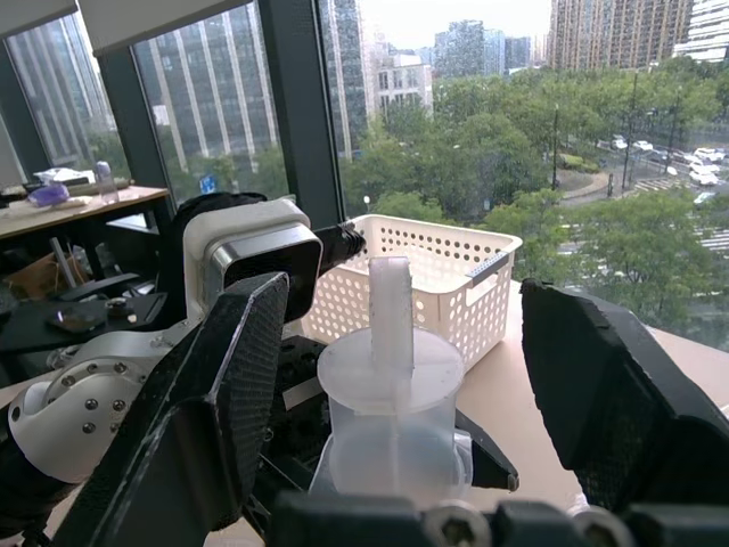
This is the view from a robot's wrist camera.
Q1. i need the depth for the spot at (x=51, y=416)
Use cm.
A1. 20.1 centimetres

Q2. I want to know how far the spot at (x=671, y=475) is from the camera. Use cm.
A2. 6.2 centimetres

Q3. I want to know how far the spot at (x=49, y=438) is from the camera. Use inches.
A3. 7.9 inches

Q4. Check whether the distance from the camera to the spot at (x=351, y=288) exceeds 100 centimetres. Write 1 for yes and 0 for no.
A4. 0

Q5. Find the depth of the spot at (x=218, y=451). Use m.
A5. 0.064 metres

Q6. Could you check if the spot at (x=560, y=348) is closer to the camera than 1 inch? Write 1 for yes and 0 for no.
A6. 0

